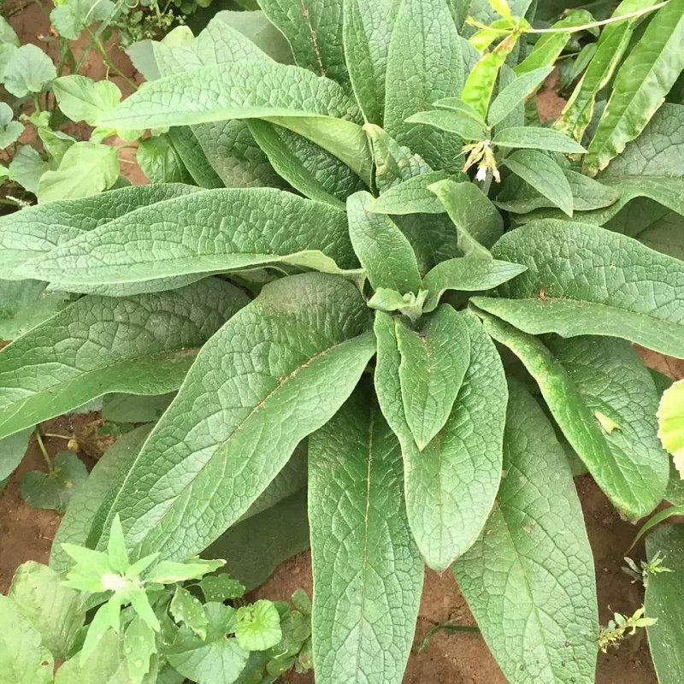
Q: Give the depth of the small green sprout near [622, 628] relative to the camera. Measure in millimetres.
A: Approx. 790 millimetres.
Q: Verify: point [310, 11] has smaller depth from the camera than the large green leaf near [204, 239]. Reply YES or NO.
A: NO.
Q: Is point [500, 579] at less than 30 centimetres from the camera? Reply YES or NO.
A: NO.
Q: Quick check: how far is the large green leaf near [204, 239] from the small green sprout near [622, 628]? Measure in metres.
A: Approx. 0.429 metres.
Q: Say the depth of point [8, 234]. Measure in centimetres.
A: Approx. 72.8 centimetres.
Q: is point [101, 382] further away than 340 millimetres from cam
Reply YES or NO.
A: YES.
